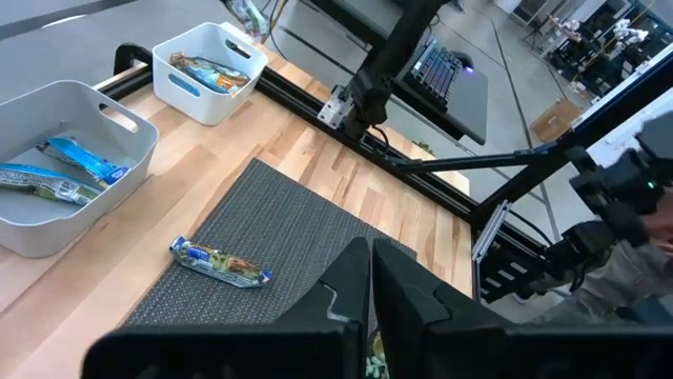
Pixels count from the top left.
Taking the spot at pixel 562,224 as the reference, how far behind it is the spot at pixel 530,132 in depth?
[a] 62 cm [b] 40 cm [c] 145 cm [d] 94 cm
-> [d] 94 cm
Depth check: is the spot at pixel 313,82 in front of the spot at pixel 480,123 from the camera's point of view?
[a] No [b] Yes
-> [b] Yes
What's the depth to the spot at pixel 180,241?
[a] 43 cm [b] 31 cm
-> [a] 43 cm
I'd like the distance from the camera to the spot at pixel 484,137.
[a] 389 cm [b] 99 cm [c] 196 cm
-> [b] 99 cm
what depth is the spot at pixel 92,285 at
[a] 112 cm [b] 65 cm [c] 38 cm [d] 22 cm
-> [c] 38 cm
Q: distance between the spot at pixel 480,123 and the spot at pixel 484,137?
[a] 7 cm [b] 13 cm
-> [a] 7 cm
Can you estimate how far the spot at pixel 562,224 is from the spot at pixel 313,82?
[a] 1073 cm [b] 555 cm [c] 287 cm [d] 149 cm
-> [c] 287 cm
